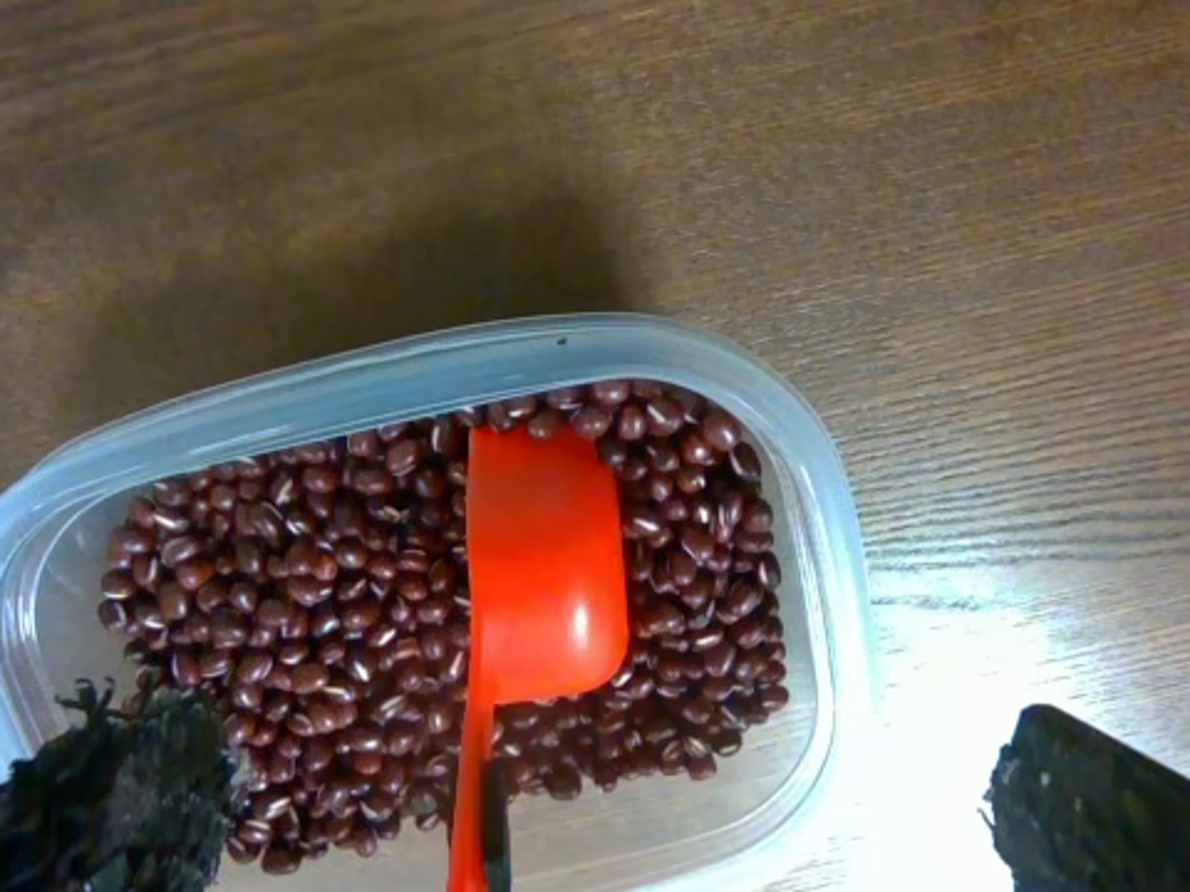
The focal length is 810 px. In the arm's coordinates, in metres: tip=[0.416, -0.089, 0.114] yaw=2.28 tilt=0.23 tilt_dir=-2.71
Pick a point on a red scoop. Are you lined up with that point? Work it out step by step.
Red scoop: pixel (546, 558)
Where the gripper would land: (607, 570)
Offset right in the image ≈ -0.012 m
Offset up in the image ≈ 0.003 m
Image right, in the arm's axes = (cos(yaw), sin(yaw)) = (cos(2.28), sin(2.28)) = (-0.651, 0.759)
Image up, in the arm's axes = (-sin(yaw), cos(yaw)) = (-0.759, -0.651)
Move = offset right * image right + offset up * image up = -0.012 * (-0.651, 0.759) + 0.003 * (-0.759, -0.651) = (0.006, -0.011) m
Target = tip + move = (0.416, -0.089) + (0.006, -0.011) = (0.422, -0.100) m
Length of the move = sqrt(0.006^2 + (-0.011)^2) = 0.013 m
Lined up (within 0.02 m)? 0.013 < 0.02, so yes
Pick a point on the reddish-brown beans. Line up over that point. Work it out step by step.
Reddish-brown beans: pixel (286, 595)
Where the gripper would land: (607, 570)
Offset right in the image ≈ -0.064 m
Offset up in the image ≈ -0.011 m
Image right, in the arm's axes = (cos(yaw), sin(yaw)) = (cos(2.28), sin(2.28)) = (-0.651, 0.759)
Image up, in the arm's axes = (-sin(yaw), cos(yaw)) = (-0.759, -0.651)
Move = offset right * image right + offset up * image up = -0.064 * (-0.651, 0.759) + (-0.011) * (-0.759, -0.651) = (0.050, -0.041) m
Target = tip + move = (0.416, -0.089) + (0.050, -0.041) = (0.466, -0.130) m
Length of the move = sqrt(0.050^2 + (-0.041)^2) = 0.065 m
Already lined up (within 0.02 m)? 0.065 >= 0.02, so no
